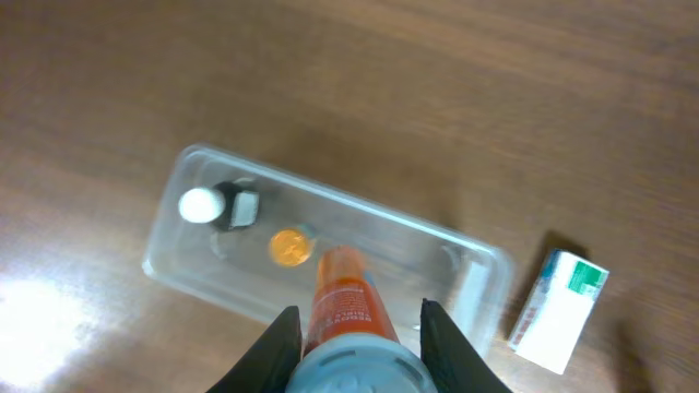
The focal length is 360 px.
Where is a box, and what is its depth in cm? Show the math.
Pixel: (571, 280)
Edge pixels: (533, 362), (581, 258)
Apparent size = √((581 − 533)² + (362 − 258)²) = 115 px
Actual size ≈ 12.2 cm
Distance from the camera = focal length × actual size ÷ apparent size = 360 × 12.2 ÷ 115 = 38.2 cm
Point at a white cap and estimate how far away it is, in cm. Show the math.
Pixel: (202, 201)
Edge pixels: (178, 205), (224, 205)
Apparent size = 224 − 178 = 46 px
Actual size ≈ 3.8 cm
Distance from the camera = focal length × actual size ÷ apparent size = 360 × 3.8 ÷ 46 = 29.7 cm
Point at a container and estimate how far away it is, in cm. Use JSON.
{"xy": [430, 263], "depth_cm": 41.0}
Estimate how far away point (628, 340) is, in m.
0.396
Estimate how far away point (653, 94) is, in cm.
40.6
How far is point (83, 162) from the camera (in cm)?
43.7
